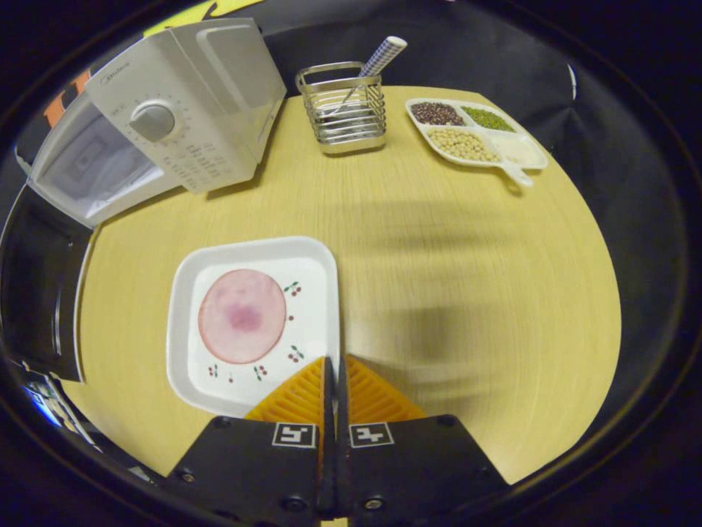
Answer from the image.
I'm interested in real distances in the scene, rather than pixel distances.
- point (314, 233) ↔ point (373, 136) distance: 13 cm.
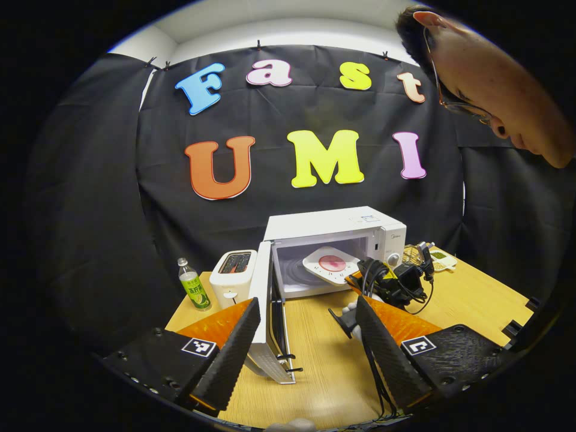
- point (386, 273) ↔ point (279, 231) distance: 30 cm.
